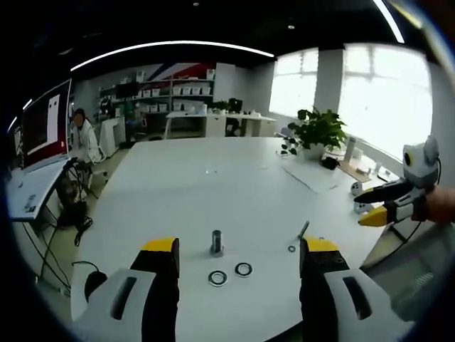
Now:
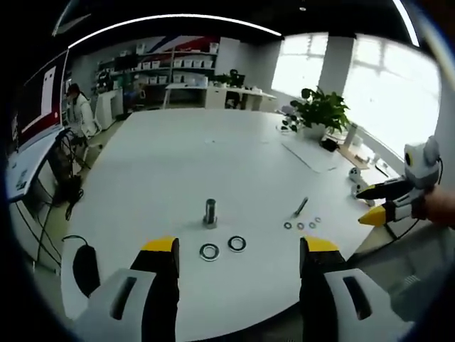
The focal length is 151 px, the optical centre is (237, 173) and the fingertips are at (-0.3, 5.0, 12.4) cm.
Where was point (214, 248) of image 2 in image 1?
[221, 274]
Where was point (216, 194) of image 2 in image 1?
[221, 224]
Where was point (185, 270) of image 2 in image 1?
[194, 295]
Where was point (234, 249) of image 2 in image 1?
[241, 274]
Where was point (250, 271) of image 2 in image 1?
[257, 294]
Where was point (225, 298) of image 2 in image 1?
[233, 319]
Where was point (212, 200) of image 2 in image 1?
[217, 231]
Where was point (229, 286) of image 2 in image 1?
[238, 308]
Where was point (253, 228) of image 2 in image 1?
[258, 254]
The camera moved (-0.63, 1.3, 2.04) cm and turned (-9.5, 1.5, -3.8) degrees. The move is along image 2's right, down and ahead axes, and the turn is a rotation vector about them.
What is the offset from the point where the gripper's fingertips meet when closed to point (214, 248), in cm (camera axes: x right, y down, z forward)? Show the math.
Same point in image 1: (221, 274)
Lens distortion: too large to triangulate
Estimated depth ≈ 25.4 cm
Right of the camera ≈ -4.3 cm
Down from the camera ≈ 13.8 cm
Offset = (right, down, depth) − fingertips = (-4.3, 13.8, 25.4) − (-0.3, 5.0, 12.4) = (-4.0, 8.8, 13.0) cm
Is that point where the fingertips would close? no
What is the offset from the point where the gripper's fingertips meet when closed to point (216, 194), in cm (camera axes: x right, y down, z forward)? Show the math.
Same point in image 1: (221, 224)
Lens distortion: small
With the camera's turn undone = (221, 224) rotated by (9.5, -1.5, 3.8) degrees = (215, 196)
Parallax in y = 196 − 194 = 2 px, too small to triangulate
Estimated depth ≈ 36.8 cm
Right of the camera ≈ -5.2 cm
Down from the camera ≈ 5.3 cm
Offset = (right, down, depth) − fingertips = (-5.2, 5.3, 36.8) − (-0.3, 5.0, 12.4) = (-4.9, 0.3, 24.4) cm
Is that point where the fingertips would close? no
